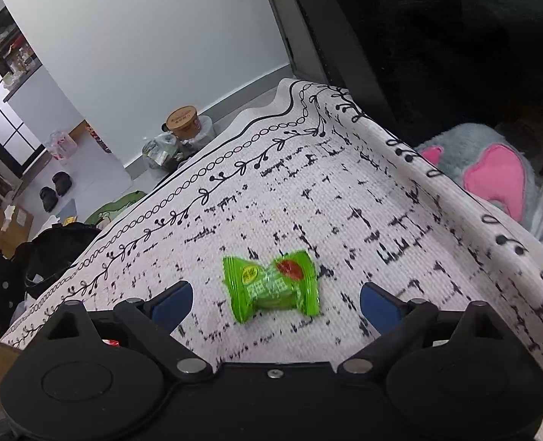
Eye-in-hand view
Comparing how far the point at (35, 240) and the point at (271, 334) are from the camera, the farther is the point at (35, 240).
Between the point at (368, 237) and the point at (78, 128), the one that comes first in depth is the point at (368, 237).
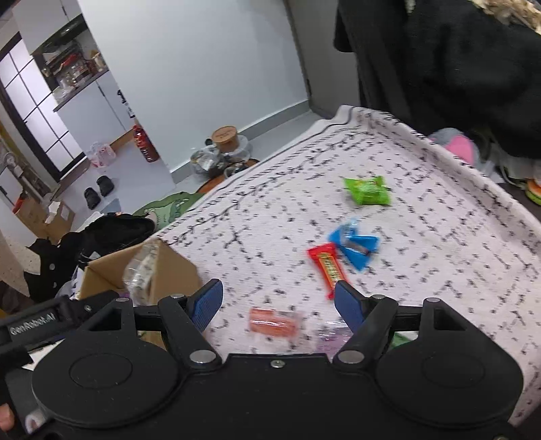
Comparing how far the point at (234, 121) and the point at (219, 18) are from the camera, the farther is the point at (234, 121).
Between the point at (187, 242) and the point at (456, 303), the one that comes first in depth is the point at (456, 303).
